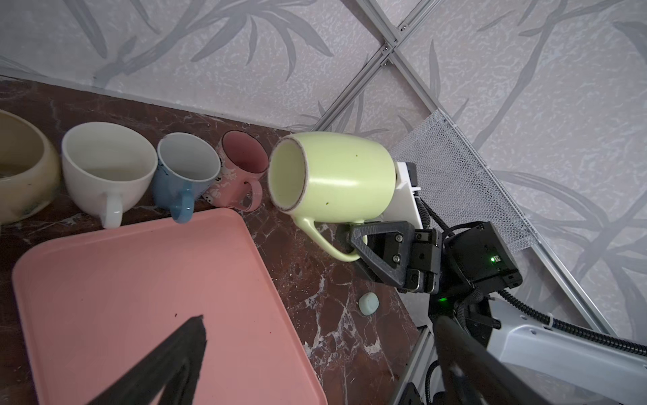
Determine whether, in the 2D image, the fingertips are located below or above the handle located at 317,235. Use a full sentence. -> The fingertips appear below the handle located at 317,235 in the 2D image.
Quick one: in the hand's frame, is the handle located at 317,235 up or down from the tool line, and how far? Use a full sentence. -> The up/down offset of the handle located at 317,235 from the tool axis, in the gripper's own frame, is 3 centimeters down.
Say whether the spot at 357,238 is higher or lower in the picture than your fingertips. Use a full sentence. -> In the picture, the spot at 357,238 appears higher than the fingertips.
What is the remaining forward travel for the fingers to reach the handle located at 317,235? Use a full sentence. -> Only counting the approach direction, the handle located at 317,235 is forward of the fingertip plane by 10 centimeters.
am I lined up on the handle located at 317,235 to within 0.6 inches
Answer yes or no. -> No.
